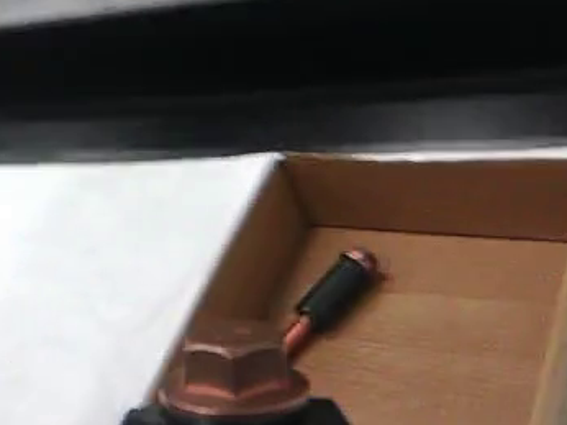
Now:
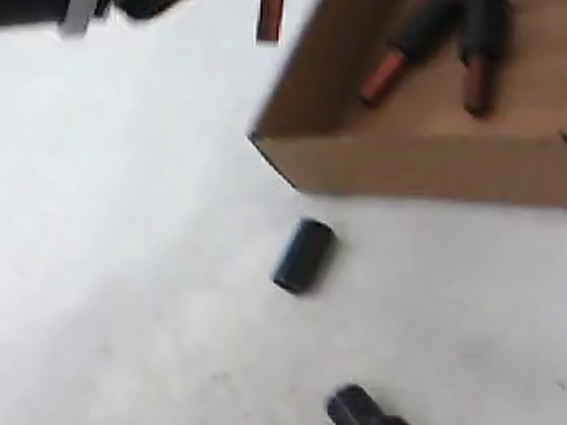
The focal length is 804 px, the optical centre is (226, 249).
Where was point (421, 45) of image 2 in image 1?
[329, 317]
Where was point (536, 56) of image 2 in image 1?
[449, 353]
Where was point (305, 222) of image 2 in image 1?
out of view
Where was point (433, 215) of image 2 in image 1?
out of view
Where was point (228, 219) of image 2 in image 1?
out of view
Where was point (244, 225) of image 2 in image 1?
out of view
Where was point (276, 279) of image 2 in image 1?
out of view
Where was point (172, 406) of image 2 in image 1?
out of view
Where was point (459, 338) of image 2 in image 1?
out of view
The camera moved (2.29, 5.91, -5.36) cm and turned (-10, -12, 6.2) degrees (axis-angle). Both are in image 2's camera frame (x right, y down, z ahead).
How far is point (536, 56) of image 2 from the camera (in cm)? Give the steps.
Same point in image 1: (449, 353)
Lens distortion: small
Corrected for the turn = (449, 353) rotated by (10, 12, -6.2) degrees = (646, 178)
Shift in y = 178 - 56 = 122 px
Pixels from centre = 178 - 249 = -71 px
Depth = (focal length * move down - pixels from centre * move ahead) / shift = (804 * 5.91 - (-71) * (-5.36)) / 122 = (4751.64 - 380.56) / 122 = 4371.08 / 122 = 35.8 cm
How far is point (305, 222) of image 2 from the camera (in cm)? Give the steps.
Same point in image 1: out of view, so can't triangulate
Estimated depth ≈ 36.9 cm
